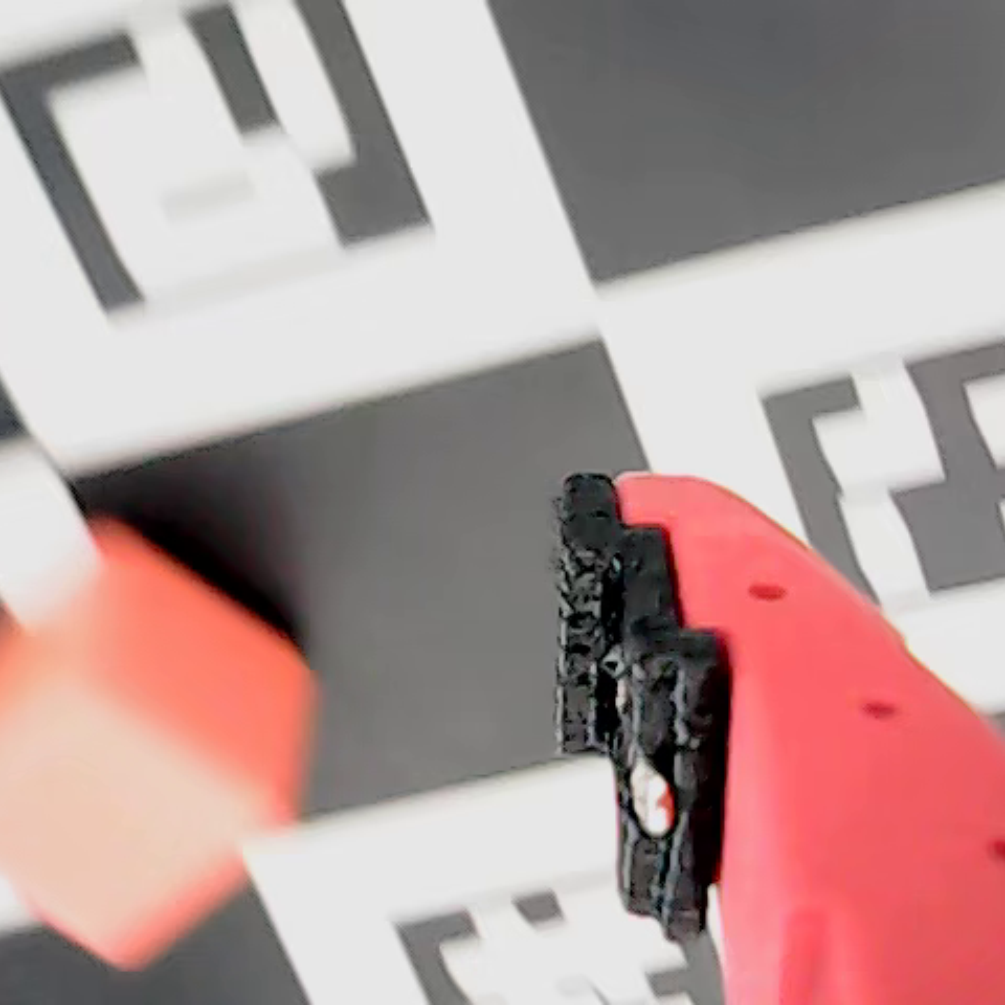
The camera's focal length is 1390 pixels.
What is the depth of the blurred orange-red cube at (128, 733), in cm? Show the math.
True size ≈ 3.8 cm
Edge pixels: (2, 873), (241, 610)
Size in the image = sqrt((241 - 2)^2 + (873 - 610)^2) = 355 px
Distance from the camera = focal length * true size / size in the image = 1390 * 3.8 / 355 = 14.9 cm
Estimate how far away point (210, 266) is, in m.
0.142
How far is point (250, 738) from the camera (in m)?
0.143
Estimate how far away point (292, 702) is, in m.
0.152
